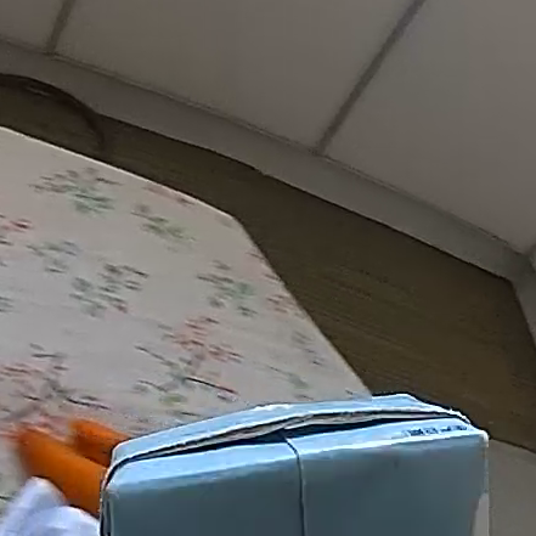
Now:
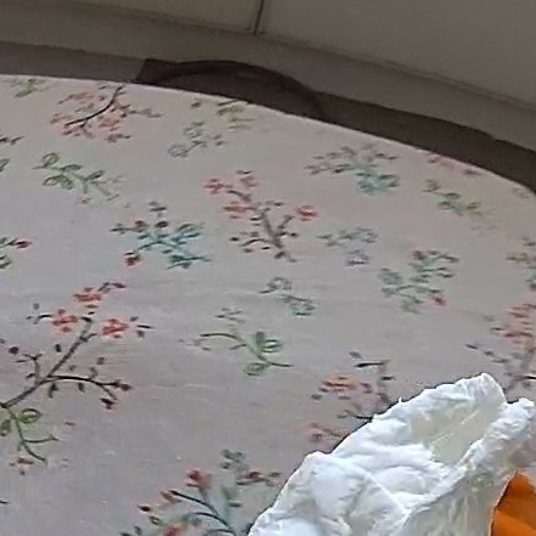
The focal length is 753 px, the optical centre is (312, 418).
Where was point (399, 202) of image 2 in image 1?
[107, 222]
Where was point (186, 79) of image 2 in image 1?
out of view
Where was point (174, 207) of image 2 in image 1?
out of view
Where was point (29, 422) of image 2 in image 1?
out of view
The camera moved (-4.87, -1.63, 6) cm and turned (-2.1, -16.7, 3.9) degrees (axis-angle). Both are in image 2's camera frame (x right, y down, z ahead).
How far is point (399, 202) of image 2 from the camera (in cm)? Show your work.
Same point in image 1: (107, 222)
Lens distortion: too large to triangulate
Depth by eye ≈ 37.5 cm
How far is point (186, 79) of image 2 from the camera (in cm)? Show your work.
Same point in image 1: out of view, so can't triangulate
Depth by eye ≈ 89.3 cm
